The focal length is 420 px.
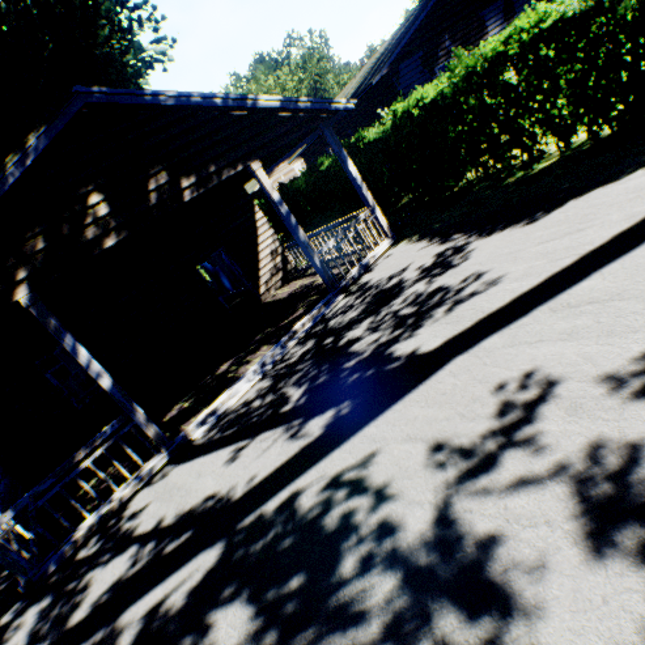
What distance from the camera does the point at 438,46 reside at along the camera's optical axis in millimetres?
18847

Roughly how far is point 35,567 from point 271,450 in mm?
4139

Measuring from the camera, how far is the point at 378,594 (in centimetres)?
319

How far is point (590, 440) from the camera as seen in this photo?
3.18 meters

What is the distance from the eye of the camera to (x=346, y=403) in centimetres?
579

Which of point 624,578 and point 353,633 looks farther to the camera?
point 353,633

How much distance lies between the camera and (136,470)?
800cm

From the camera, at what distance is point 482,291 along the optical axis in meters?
6.19

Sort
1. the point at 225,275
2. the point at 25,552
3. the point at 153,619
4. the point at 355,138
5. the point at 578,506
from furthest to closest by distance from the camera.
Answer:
the point at 225,275
the point at 355,138
the point at 25,552
the point at 153,619
the point at 578,506

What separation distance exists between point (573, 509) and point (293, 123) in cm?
948

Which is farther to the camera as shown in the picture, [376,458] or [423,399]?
[423,399]

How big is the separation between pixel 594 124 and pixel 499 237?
322 centimetres

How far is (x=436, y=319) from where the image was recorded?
6.28m

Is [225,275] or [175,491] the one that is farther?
[225,275]

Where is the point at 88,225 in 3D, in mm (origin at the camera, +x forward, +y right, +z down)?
(7242, -3973, -1662)

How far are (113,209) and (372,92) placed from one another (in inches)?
693

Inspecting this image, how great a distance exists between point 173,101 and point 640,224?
25.5 feet

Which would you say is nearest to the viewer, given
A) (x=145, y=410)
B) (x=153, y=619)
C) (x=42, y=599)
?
(x=153, y=619)

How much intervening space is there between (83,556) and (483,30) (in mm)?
24300

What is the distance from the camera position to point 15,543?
7025mm

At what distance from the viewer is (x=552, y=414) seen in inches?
141

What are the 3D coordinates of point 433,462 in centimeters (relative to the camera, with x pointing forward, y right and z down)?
(395, 105, 131)

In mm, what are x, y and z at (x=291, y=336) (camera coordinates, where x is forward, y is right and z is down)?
(9187, -675, 296)
